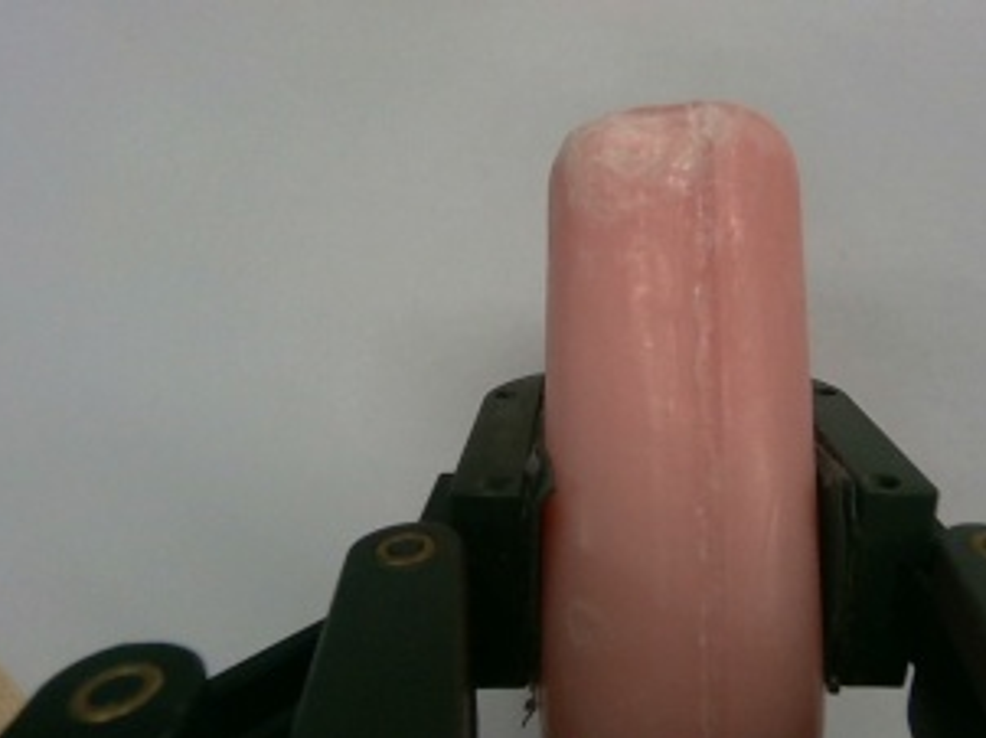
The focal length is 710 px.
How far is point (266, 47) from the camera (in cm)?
20.0
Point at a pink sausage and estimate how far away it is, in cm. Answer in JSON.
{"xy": [680, 690], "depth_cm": 7.2}
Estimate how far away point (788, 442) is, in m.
0.08
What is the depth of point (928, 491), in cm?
7.3
